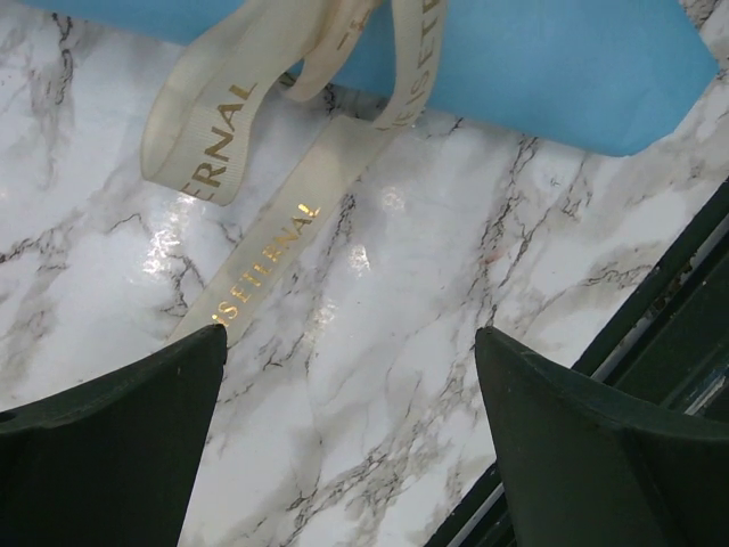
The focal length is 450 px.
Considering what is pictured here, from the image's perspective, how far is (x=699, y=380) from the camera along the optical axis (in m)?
0.292

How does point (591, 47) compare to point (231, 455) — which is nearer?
point (591, 47)

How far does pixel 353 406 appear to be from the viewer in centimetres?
25.3

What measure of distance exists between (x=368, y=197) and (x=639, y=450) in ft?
0.547

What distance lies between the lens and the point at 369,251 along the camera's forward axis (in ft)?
0.725

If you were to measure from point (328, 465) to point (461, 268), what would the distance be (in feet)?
0.466

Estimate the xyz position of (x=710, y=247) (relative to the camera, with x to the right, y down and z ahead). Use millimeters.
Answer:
(201, -18, 258)

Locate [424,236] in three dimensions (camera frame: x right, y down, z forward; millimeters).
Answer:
(28, -21, 223)

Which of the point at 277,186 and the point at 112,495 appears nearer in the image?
the point at 112,495

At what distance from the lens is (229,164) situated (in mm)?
140

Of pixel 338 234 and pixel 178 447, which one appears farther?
pixel 338 234

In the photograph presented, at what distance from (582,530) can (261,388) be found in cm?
18.7

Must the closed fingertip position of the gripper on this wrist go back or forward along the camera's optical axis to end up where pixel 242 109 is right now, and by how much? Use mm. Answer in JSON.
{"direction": "back", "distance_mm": 18}

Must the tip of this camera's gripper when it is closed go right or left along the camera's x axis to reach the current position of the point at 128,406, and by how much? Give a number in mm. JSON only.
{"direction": "left", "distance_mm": 42}

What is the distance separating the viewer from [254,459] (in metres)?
0.255

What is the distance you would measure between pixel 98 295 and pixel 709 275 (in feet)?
1.101

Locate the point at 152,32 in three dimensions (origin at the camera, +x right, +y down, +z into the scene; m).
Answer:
(-0.068, -0.078, 0.139)

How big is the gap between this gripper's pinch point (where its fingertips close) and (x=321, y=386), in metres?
0.106

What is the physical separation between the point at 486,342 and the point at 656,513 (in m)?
0.077

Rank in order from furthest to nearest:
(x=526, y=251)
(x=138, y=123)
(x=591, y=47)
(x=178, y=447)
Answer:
(x=526, y=251)
(x=138, y=123)
(x=591, y=47)
(x=178, y=447)

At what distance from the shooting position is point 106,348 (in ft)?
0.709

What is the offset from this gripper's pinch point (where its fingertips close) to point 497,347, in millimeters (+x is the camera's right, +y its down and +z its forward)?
(43, 0, -23)

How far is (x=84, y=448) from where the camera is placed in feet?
0.250

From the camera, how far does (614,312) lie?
261 mm

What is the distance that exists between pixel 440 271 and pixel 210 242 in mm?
114

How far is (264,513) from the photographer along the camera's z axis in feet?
0.893

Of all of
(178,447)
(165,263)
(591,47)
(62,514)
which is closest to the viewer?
(62,514)
